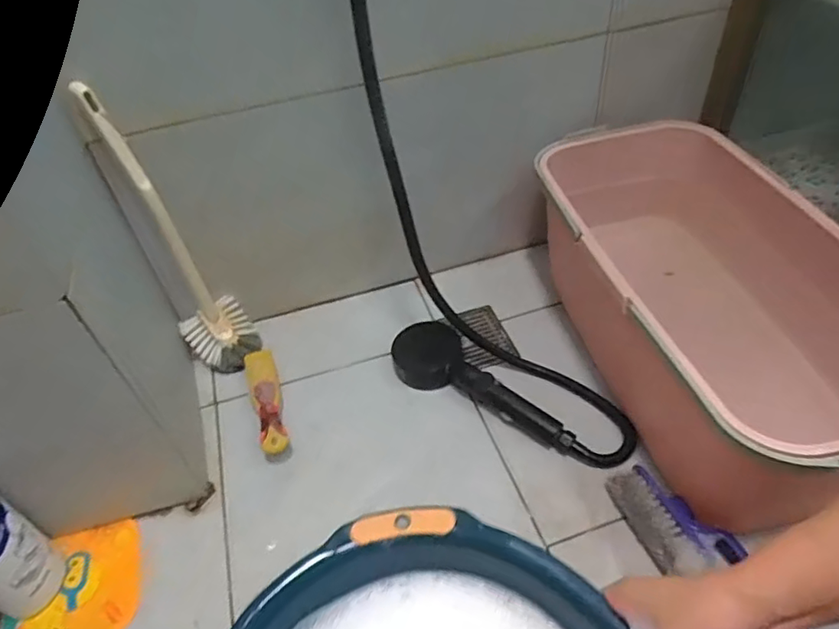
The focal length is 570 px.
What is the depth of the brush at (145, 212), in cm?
65.5
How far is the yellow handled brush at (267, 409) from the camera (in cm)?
69.4
